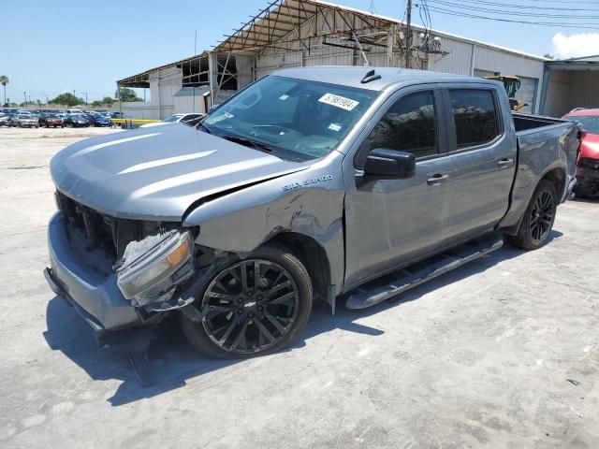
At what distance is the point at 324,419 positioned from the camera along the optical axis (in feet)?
8.70

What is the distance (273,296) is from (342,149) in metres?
1.09

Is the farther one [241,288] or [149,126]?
[149,126]

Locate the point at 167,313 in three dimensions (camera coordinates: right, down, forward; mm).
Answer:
(-763, 515, 2781)

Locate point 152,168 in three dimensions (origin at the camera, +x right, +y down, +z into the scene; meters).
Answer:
(-0.91, -0.34, 2.96)

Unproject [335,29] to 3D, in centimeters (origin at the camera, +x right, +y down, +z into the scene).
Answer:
(201, -1088, 2691)

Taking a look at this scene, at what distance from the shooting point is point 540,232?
5723mm

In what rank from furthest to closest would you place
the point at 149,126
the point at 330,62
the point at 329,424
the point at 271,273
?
1. the point at 330,62
2. the point at 149,126
3. the point at 271,273
4. the point at 329,424

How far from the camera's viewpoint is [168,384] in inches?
114

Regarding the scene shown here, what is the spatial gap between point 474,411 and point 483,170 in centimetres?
227

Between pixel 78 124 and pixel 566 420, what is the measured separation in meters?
50.5

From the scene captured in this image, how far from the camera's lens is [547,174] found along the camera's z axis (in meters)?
5.52

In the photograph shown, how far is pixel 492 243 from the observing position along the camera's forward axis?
4.95 meters

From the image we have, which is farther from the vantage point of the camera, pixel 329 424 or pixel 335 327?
pixel 335 327

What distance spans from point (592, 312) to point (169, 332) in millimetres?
3481

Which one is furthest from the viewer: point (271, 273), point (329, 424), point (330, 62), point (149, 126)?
point (330, 62)

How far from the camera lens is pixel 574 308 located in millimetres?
4184

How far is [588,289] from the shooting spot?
459cm

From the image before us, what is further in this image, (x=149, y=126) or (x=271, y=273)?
(x=149, y=126)

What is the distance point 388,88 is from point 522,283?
8.03ft

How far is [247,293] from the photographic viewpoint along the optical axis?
3004 mm

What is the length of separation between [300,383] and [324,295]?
26.4 inches

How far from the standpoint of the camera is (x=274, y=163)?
122 inches
